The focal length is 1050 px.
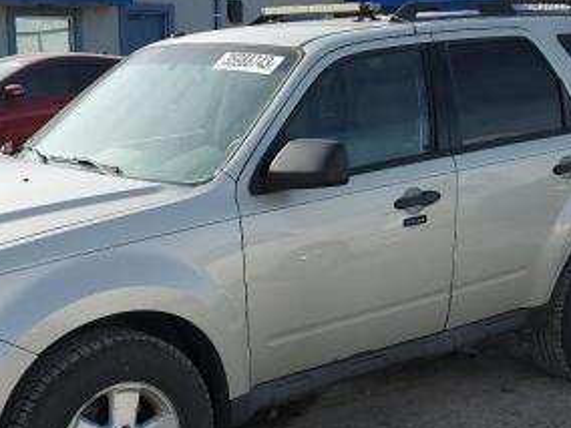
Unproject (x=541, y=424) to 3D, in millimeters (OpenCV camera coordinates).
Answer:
(1243, 1023, 5056)

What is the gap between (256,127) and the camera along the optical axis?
418cm

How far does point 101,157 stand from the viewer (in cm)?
449

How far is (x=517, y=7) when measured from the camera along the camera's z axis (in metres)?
5.59

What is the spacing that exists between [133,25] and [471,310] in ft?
62.4

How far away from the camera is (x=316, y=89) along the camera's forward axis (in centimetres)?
437

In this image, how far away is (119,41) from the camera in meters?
22.5

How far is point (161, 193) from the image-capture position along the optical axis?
12.9 ft

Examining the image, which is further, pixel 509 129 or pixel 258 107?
pixel 509 129

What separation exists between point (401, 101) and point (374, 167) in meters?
0.39

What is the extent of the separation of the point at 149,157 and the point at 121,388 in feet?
3.65

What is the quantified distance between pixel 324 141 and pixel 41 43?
18.7 m

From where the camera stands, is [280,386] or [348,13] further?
[348,13]

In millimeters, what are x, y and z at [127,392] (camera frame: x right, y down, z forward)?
(-553, 626, 3630)

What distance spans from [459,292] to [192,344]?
1.47 metres

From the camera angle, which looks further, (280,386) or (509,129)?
(509,129)

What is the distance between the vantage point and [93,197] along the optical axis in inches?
152

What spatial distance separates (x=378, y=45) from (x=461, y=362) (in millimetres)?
2171

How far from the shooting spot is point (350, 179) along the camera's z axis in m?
4.39

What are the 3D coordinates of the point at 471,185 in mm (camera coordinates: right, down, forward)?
(838, -123, 4795)

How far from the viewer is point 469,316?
500 centimetres
